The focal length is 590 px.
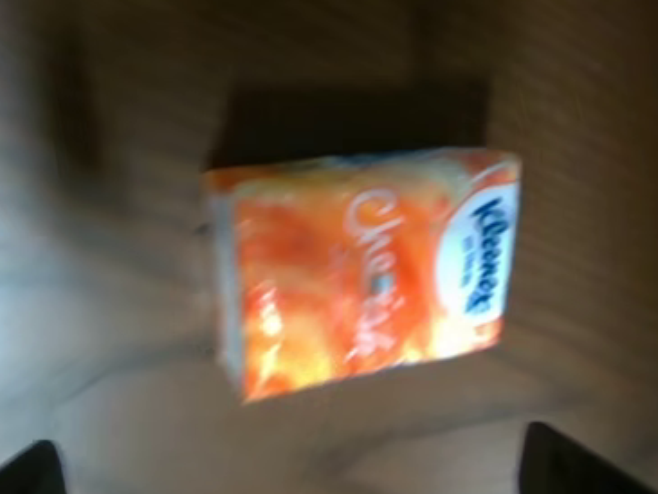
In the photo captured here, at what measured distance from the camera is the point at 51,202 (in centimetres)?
13.0

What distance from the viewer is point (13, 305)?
0.441ft

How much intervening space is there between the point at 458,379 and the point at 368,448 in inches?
1.52

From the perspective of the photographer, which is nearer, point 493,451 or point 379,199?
point 379,199

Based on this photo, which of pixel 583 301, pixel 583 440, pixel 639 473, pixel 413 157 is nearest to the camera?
pixel 413 157

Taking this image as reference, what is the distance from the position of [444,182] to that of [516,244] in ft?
0.219

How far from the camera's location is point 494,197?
5.59 inches

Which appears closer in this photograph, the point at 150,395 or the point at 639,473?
the point at 150,395

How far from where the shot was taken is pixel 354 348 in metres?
0.138

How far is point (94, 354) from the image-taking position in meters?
0.147

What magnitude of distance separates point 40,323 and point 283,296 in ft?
0.207

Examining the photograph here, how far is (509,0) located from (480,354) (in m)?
0.110

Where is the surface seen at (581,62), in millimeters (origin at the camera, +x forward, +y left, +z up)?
(178, -73, 53)

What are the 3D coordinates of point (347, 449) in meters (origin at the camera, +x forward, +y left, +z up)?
(0.193, -0.006, -0.068)

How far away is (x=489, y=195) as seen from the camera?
14.1cm

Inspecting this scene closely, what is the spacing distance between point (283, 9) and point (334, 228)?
0.176 ft

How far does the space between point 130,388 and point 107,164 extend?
62 mm

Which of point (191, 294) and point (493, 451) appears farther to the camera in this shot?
point (493, 451)

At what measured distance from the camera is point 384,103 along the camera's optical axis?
15.7 centimetres

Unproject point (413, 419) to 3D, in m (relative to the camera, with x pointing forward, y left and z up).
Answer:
(0.201, -0.029, -0.059)

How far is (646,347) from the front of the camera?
0.238 meters

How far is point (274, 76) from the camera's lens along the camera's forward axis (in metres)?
0.142

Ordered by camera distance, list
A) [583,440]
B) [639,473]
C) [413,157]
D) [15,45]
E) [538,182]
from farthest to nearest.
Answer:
[639,473]
[583,440]
[538,182]
[413,157]
[15,45]
